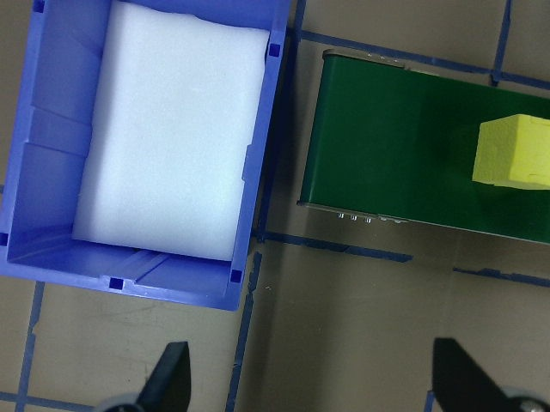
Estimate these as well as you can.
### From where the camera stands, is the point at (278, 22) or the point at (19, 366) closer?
the point at (278, 22)

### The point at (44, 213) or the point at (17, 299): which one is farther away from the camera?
the point at (17, 299)

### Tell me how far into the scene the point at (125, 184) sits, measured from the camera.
16.4 inches

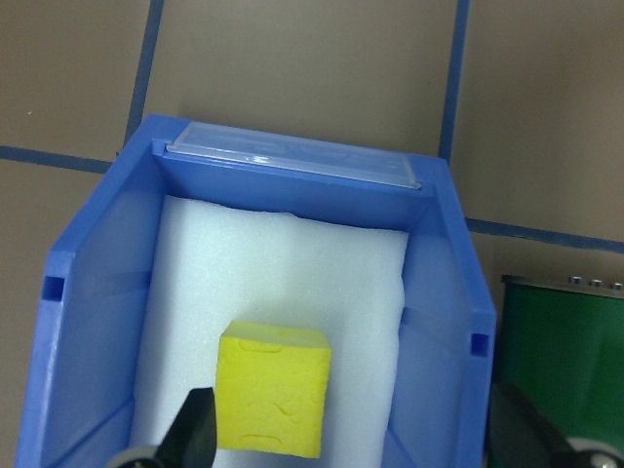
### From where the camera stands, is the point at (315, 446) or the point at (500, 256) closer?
the point at (315, 446)

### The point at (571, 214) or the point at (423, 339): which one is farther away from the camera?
the point at (571, 214)

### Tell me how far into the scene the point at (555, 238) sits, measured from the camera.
13.7 inches

